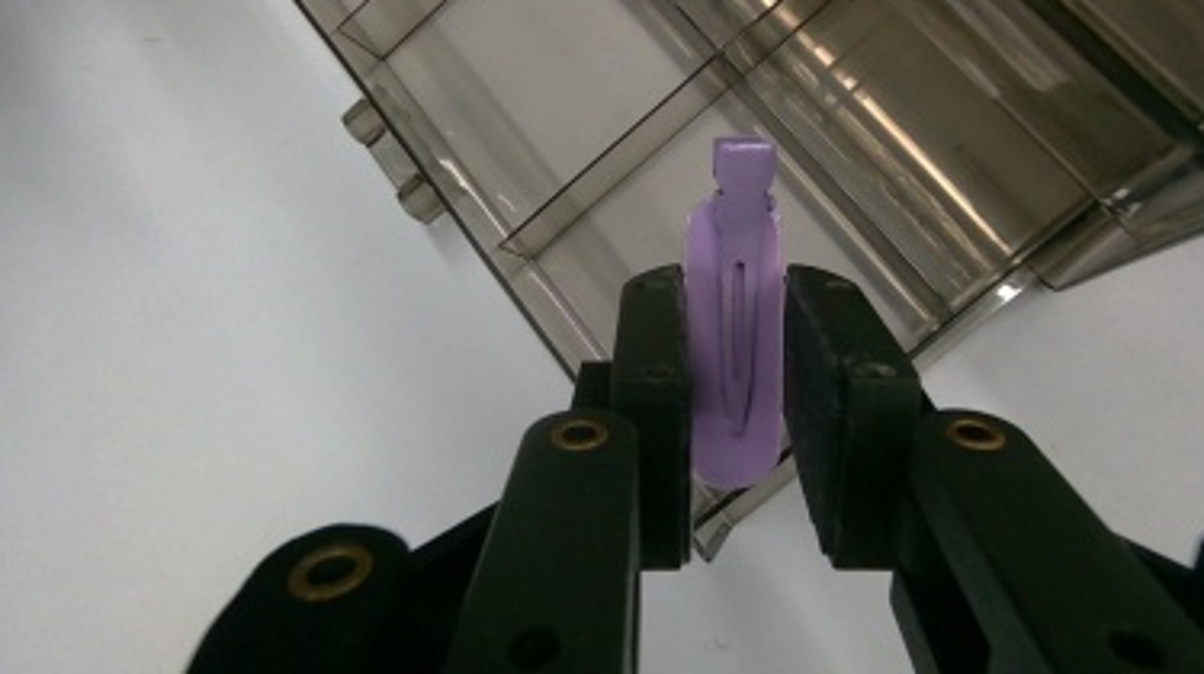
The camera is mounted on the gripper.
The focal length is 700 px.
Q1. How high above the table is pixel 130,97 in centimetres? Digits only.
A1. 0.0

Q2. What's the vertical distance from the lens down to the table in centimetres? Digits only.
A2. 16.0

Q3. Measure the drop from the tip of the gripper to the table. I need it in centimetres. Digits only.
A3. 4.8

